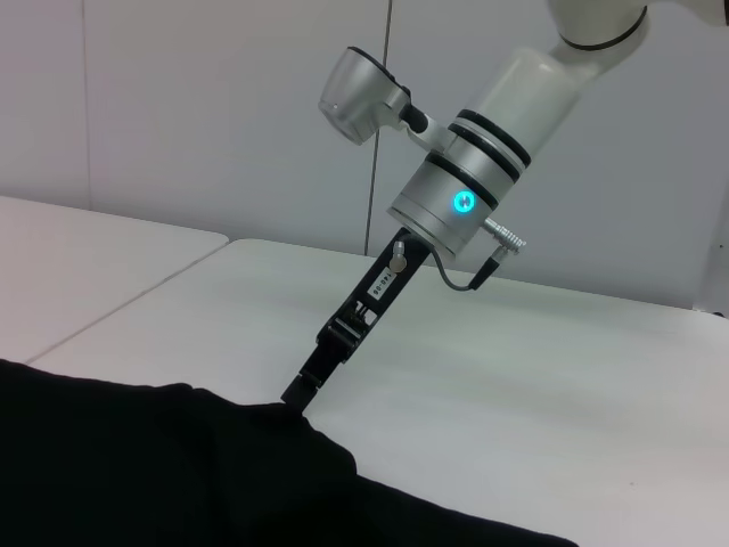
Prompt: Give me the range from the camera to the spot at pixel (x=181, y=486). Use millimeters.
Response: 384

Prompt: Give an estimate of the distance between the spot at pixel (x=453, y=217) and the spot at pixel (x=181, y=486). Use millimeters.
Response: 223

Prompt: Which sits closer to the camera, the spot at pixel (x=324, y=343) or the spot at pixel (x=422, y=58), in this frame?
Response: spot at pixel (x=324, y=343)

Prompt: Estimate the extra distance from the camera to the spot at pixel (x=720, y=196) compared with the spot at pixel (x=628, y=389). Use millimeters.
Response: 181

